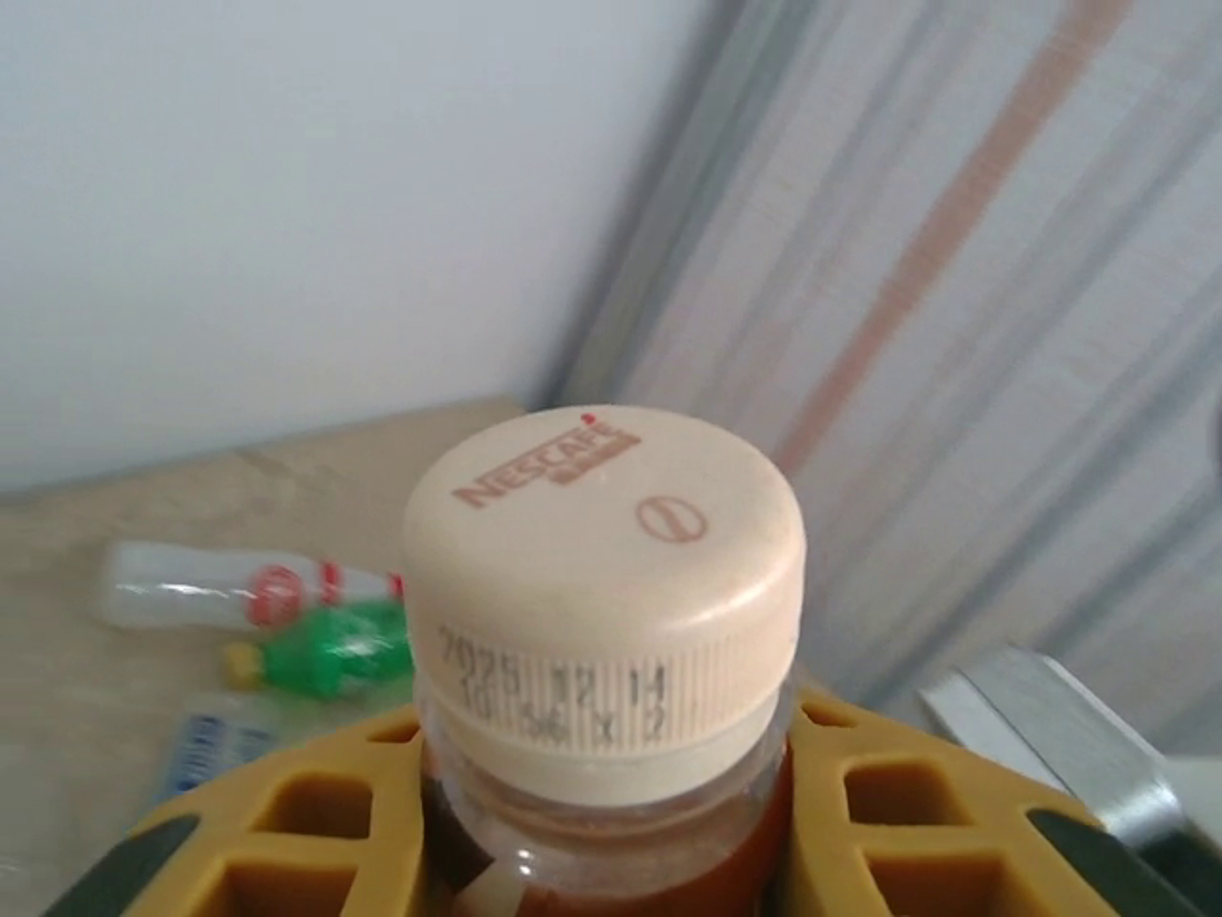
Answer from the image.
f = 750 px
Depth estimate for the yellow cap at (243, 660), please.
A: 914 mm
B: 470 mm
B
the white cap at (604, 554) how wide
A: 21 mm
B: 32 mm
B
Can you tell me which is farther away, the green bottle at (346, 648) or the white cap at (604, 554)?
A: the white cap
B: the green bottle
B
